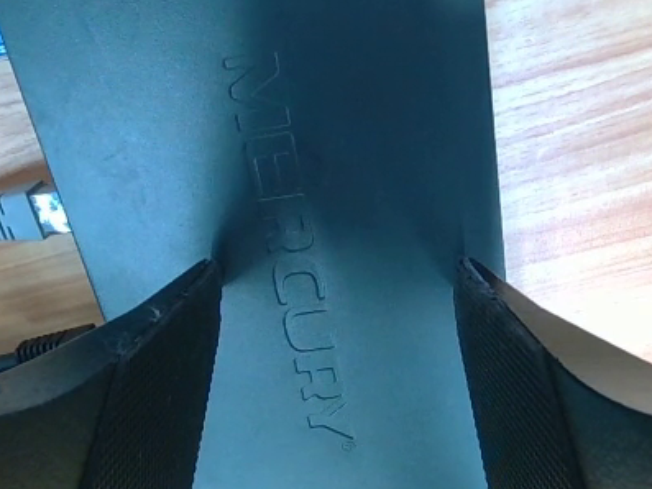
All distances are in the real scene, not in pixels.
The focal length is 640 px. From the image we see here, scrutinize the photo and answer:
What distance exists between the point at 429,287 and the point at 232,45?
2.82 inches

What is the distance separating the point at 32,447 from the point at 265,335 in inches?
3.84

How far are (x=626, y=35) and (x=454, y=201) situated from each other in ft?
0.197

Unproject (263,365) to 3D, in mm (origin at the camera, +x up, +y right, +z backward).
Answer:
(-30, -16, -164)

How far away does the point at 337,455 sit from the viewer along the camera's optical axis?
177mm

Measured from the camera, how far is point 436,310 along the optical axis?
155 mm

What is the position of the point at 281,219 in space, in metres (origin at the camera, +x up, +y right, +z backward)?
(0.006, -0.010, -0.145)

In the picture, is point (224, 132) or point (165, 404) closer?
point (165, 404)

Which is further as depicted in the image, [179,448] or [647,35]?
[647,35]

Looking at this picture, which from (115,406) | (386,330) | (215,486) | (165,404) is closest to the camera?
(115,406)

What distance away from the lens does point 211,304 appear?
139 millimetres

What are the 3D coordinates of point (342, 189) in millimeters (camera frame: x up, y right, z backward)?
(12, 4, -141)

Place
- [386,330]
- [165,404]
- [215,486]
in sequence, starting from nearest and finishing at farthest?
[165,404], [386,330], [215,486]

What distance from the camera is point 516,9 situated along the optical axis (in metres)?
0.145

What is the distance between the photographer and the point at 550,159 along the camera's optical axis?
16.2cm

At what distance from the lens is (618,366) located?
0.086m

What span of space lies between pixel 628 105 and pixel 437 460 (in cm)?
10.6

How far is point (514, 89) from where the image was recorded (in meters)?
0.154

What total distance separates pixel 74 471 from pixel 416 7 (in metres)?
0.099

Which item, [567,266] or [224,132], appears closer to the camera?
[224,132]

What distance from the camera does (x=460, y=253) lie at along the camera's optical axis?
0.148 m

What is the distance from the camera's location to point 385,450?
0.576 ft
